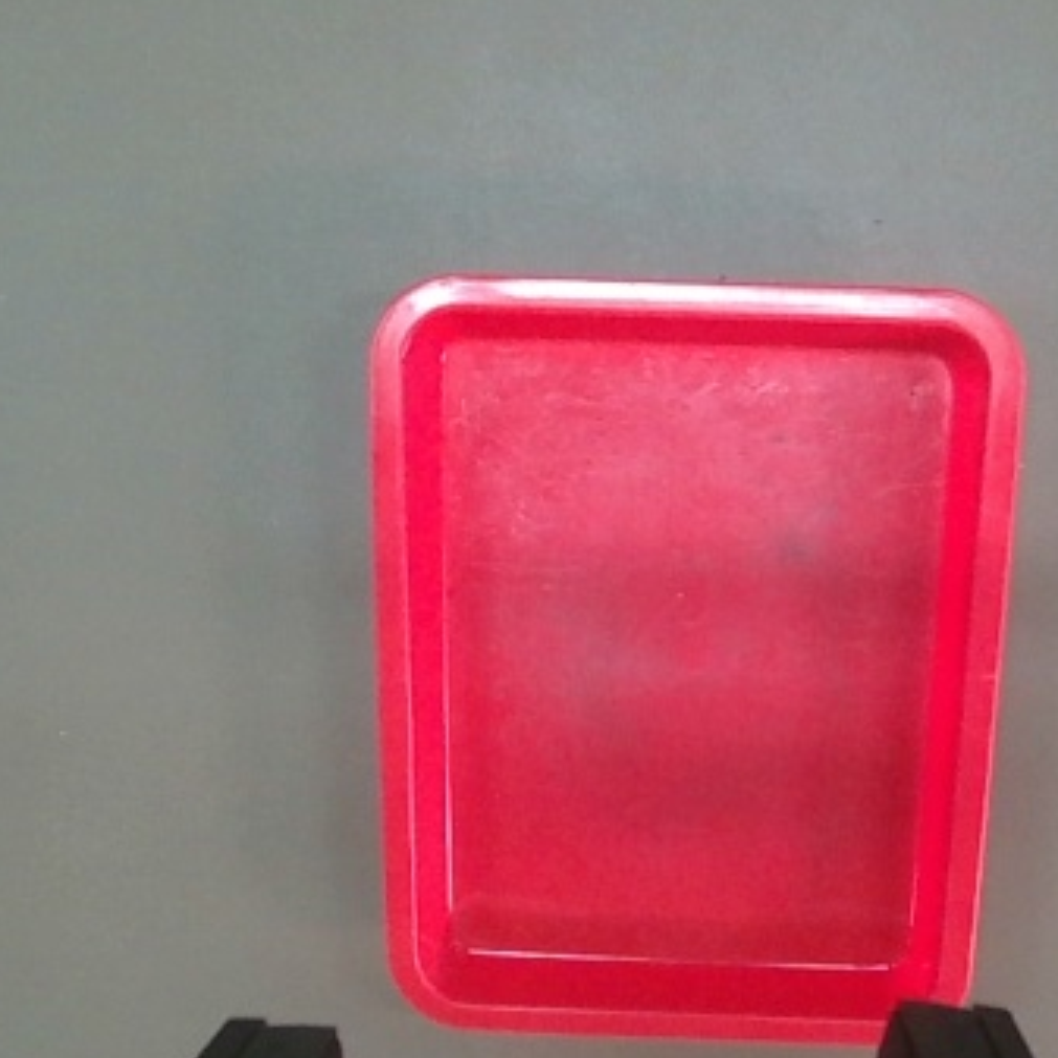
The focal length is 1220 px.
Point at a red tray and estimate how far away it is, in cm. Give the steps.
Location: (692, 522)
Edge pixels: (679, 1033), (699, 286)
Span in the image = √((699 − 679)² + (1033 − 286)²) = 747 px
True span ≈ 33.1 cm
Depth = focal length × true span / span in the image = 1220 × 33.1 / 747 = 54.1 cm
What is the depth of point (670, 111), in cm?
49.4
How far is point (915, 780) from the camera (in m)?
0.55
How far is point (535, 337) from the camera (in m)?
0.51
